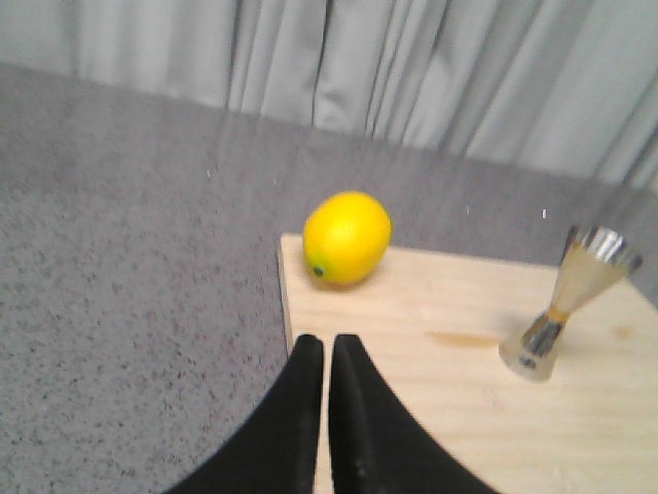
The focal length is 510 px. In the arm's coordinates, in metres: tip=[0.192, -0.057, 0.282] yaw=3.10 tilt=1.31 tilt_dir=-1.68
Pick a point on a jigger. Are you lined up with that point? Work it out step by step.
Jigger: pixel (597, 257)
Going straight down, the gripper lands: below the picture
Error right in the picture ≈ 0.192 m
Error up in the picture ≈ 0.173 m
Picture right, in the arm's axes = (cos(yaw), sin(yaw)) = (cos(3.10), sin(3.10)) = (-0.999, 0.042)
Picture up, in the arm's axes = (-sin(yaw), cos(yaw)) = (-0.042, -0.999)
Move = error right × picture right + error up × picture up = 0.192 × (-0.999, 0.042) + 0.173 × (-0.042, -0.999) = (-0.199, -0.165) m
Goal = tip + move = (0.192, -0.057) + (-0.199, -0.165) = (-0.007, -0.222) m
Distance to move = √((-0.199)² + (-0.165)²) = 0.259 m
Lined up (within 0.02 m)? 0.259 ≥ 0.02, so no
